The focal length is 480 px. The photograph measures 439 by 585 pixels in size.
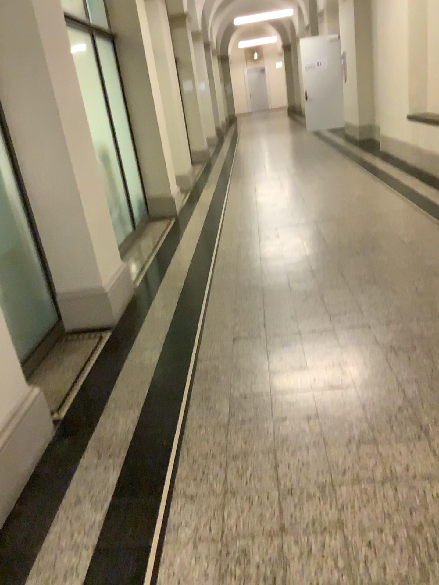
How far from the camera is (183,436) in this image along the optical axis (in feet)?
7.27

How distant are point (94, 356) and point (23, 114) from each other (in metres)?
1.55

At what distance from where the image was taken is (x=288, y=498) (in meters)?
1.78

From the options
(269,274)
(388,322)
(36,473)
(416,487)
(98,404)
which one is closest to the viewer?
(416,487)

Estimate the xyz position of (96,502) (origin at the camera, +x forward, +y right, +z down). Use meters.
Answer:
(1.91, -0.48, 0.85)

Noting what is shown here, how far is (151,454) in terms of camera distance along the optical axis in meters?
2.12

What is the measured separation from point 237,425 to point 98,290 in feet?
5.08

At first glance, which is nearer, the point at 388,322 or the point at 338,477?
the point at 338,477

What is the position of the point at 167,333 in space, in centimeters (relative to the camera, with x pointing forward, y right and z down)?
(326, -35, 32)

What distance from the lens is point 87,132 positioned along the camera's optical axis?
3.41 metres

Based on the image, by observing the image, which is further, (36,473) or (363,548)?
(36,473)

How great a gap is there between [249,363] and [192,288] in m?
1.40

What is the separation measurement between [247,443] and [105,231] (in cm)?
203

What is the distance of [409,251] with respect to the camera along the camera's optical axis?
4.10m

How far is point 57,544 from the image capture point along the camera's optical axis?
1730mm

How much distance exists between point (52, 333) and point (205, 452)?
1.67m

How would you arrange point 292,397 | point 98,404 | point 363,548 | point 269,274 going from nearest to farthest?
1. point 363,548
2. point 292,397
3. point 98,404
4. point 269,274

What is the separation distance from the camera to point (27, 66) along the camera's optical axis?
283 cm

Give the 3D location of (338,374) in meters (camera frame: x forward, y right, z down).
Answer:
(2.51, 0.62, 0.46)

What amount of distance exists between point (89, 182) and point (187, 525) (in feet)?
7.83

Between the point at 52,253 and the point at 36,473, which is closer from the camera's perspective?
the point at 36,473

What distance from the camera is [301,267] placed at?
412 cm

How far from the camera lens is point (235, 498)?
1.82 metres
